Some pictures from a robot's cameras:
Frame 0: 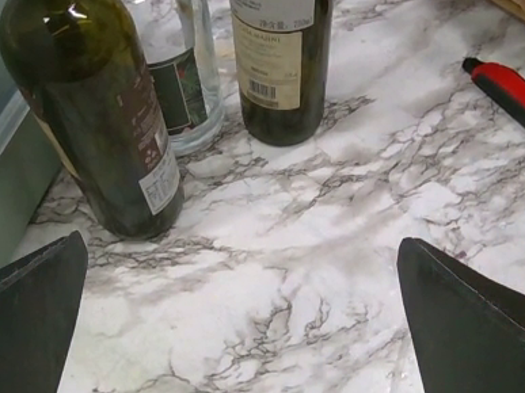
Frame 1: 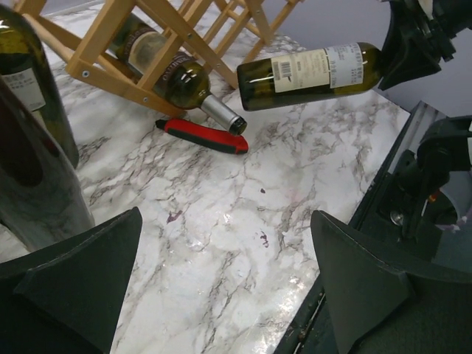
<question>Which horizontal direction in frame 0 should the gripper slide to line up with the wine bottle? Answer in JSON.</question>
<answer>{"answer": "left"}</answer>
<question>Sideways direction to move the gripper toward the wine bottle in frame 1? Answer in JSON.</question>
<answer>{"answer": "right"}</answer>
